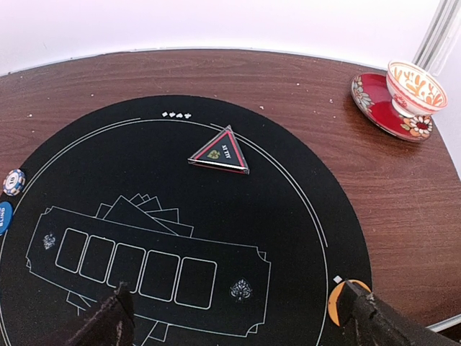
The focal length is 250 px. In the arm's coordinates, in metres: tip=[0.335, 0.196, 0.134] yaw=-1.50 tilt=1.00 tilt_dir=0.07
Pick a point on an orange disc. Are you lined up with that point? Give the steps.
Orange disc: pixel (332, 298)
Spot straight below the gripper: (237, 309)
Error right in the image ≈ 0.089 m
Error up in the image ≈ 0.003 m
Image right, in the arm's axes = (cos(yaw), sin(yaw)) = (cos(-1.50), sin(-1.50)) = (0.071, -0.997)
Image up, in the arm's axes = (-sin(yaw), cos(yaw)) = (0.997, 0.071)
Move = error right * image right + error up * image up = 0.089 * (0.071, -0.997) + 0.003 * (0.997, 0.071) = (0.009, -0.089) m
Goal = tip + move = (0.335, 0.196) + (0.009, -0.089) = (0.344, 0.107) m
Distance to move = sqrt(0.009^2 + (-0.089)^2) = 0.089 m
Lined up (within 0.02 m)? 0.089 >= 0.02, so no
